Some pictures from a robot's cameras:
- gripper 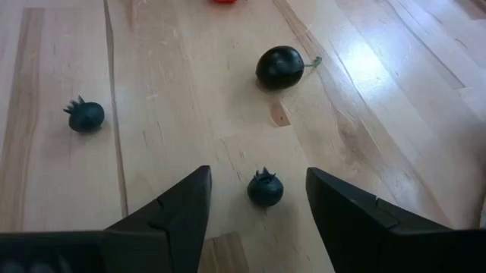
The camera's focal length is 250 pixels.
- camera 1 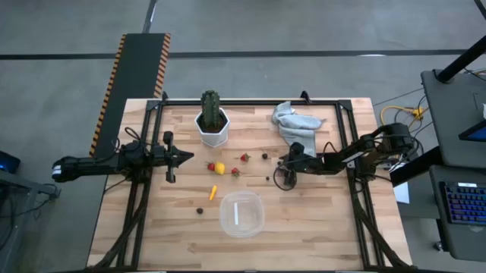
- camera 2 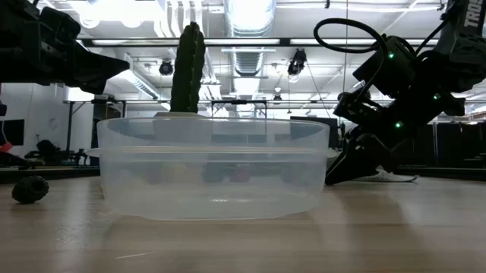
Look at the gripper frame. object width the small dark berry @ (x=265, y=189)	0.015m
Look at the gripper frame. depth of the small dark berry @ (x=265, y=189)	0.105m
